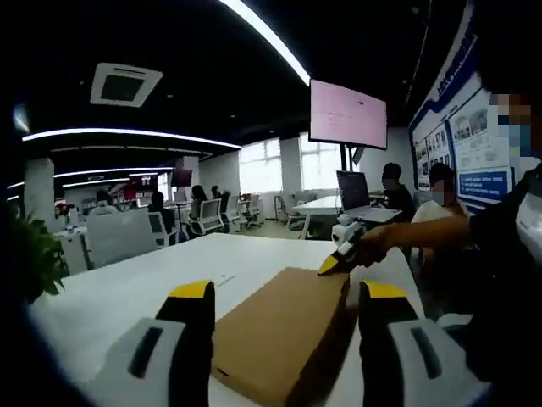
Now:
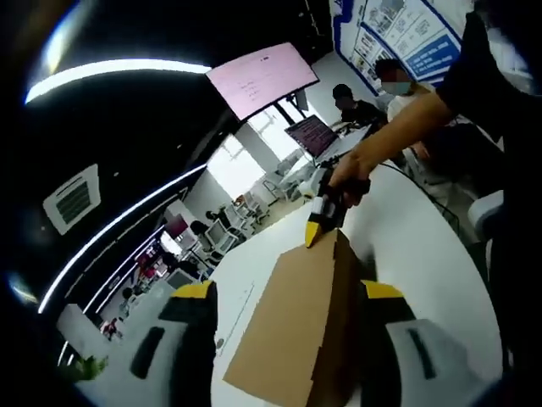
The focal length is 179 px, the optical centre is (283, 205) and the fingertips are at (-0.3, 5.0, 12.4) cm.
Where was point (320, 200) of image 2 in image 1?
[349, 246]
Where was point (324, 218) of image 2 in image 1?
[343, 260]
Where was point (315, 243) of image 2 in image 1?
[327, 274]
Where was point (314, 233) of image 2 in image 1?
[331, 266]
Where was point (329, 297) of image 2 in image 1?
[328, 322]
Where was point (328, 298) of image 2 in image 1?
[326, 321]
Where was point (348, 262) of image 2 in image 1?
[342, 304]
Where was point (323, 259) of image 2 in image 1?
[331, 290]
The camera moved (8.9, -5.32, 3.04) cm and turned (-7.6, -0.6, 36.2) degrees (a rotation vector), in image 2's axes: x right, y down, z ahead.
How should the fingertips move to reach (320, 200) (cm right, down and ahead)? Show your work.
Same point in image 1: (349, 246)
Lens distortion: too large to triangulate
Depth ~ 35.5 cm
Right of the camera = (x - centre x) * depth / focal length = (320 - 283) * 35.5 / 179 = 7.3 cm
Down from the camera = (y - centre y) * depth / focal length = (200 - 205) * 35.5 / 179 = -1.0 cm
From the fingertips = (right, down, depth) - fingertips = (7.3, -1.0, 35.5) - (-0.3, 5.0, 12.4) = (7.6, -6.0, 23.1) cm
Between the fingers? no
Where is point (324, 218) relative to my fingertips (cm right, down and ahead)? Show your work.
Same point in image 1: (343, 260)
Lens distortion: too large to triangulate
Depth ~ 34.4 cm
Right of the camera ~ 8.0 cm
Down from the camera ~ 2.6 cm
From the fingertips = (right, down, depth) - fingertips = (8.0, 2.6, 34.4) - (-0.3, 5.0, 12.4) = (8.3, -2.4, 22.0) cm
Between the fingers? no
